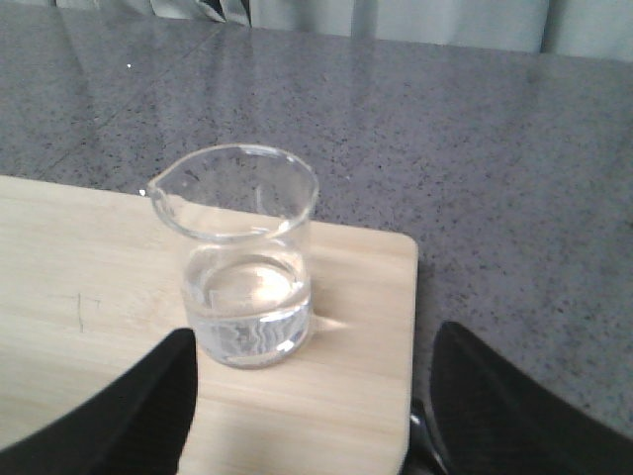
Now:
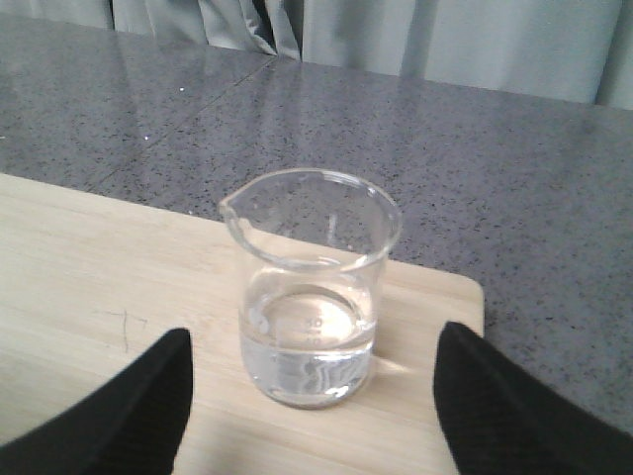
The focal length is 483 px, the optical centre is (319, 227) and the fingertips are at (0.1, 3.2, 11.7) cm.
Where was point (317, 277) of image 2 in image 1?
[252, 246]
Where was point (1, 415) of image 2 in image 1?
out of view
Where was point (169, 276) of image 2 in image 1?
[120, 257]
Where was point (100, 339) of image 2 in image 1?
[56, 322]
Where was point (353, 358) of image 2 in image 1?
[290, 317]
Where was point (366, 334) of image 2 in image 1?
[300, 293]
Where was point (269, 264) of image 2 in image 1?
[200, 241]
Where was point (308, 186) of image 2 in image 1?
[231, 161]
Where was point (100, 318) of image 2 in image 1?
[54, 301]
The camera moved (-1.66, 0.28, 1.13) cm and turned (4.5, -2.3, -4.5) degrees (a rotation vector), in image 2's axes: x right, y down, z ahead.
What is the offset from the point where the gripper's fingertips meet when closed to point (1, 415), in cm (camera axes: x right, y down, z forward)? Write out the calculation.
Match in image 1: out of view, so can't triangulate
Depth ≈ 14.2 cm
Right of the camera = (x - centre x) × depth / focal length = (1 - 319) × 14.2 / 483 = -9.3 cm
Down from the camera = (y - centre y) × depth / focal length = (415 - 227) × 14.2 / 483 = 5.5 cm
Offset = (right, down, depth) - fingertips = (-9.3, 5.5, 14.2) - (0.1, 3.2, 11.7) = (-9.4, 2.3, 2.5) cm
Between the fingers? no
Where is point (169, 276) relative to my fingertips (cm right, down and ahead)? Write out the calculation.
Match in image 1: (120, 257)
Lens distortion: small
Without the rotation = (120, 257) rotated by (-4.5, 2.3, 4.5) degrees = (138, 280)
Parallax in x = 138 - 169 = -31 px
Pixels from centre = 138 - 319 = -181 px
Depth = (focal length × move right - pixels from centre × move ahead) / parallax = (483 × (-1.66) - (-181) × 1.13) / (-31) = (-801.78 - (-204.53)) / (-31) = -597.25 / (-31) = 19.3 cm
Right of the camera = (x - centre x) × depth / focal length = (169 - 319) × 19.3 / 483 = -6.0 cm
Down from the camera = (y - centre y) × depth / focal length = (276 - 227) × 19.3 / 483 = 2.0 cm
Offset = (right, down, depth) - fingertips = (-6.0, 2.0, 19.3) - (0.1, 3.2, 11.7) = (-6.1, -1.2, 7.6) cm
Between the fingers? no
